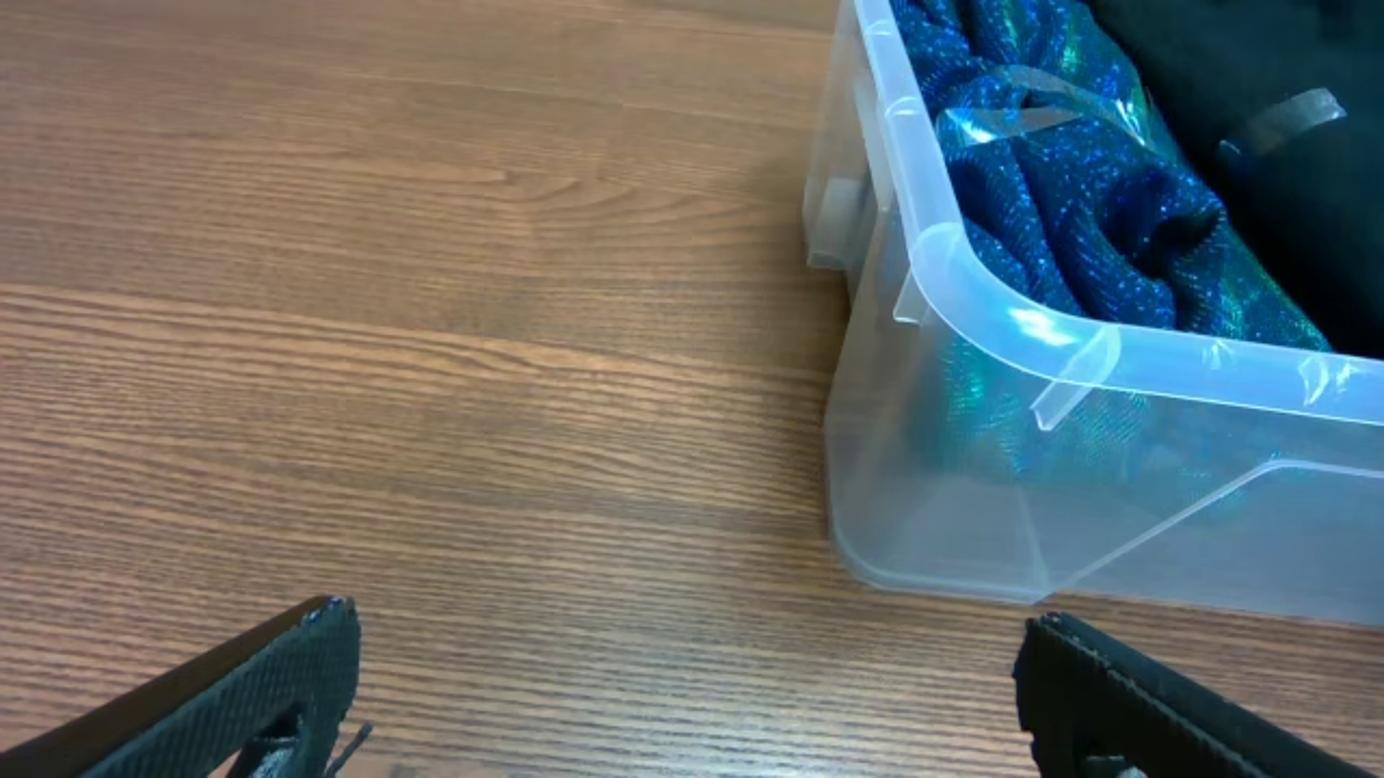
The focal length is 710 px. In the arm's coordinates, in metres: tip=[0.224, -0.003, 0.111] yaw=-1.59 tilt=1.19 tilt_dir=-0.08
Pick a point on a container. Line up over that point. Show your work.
Container: pixel (1069, 452)
Spot straight below the gripper: below the image
Error right in the image ≈ 0.097 m
Error up in the image ≈ 0.064 m
Image right, in the arm's axes = (cos(yaw), sin(yaw)) = (cos(-1.59), sin(-1.59)) = (-0.019, -1.000)
Image up, in the arm's axes = (-sin(yaw), cos(yaw)) = (1.000, -0.019)
Move = error right × image right + error up × image up = 0.097 × (-0.019, -1.000) + 0.064 × (1.000, -0.019) = (0.062, -0.098) m
Target = tip + move = (0.224, -0.003) + (0.062, -0.098) = (0.286, -0.101) m
Length of the move = √(0.062² + (-0.098)²) = 0.116 m
Lined up already (within 0.02 m)? 0.116 ≥ 0.02, so no
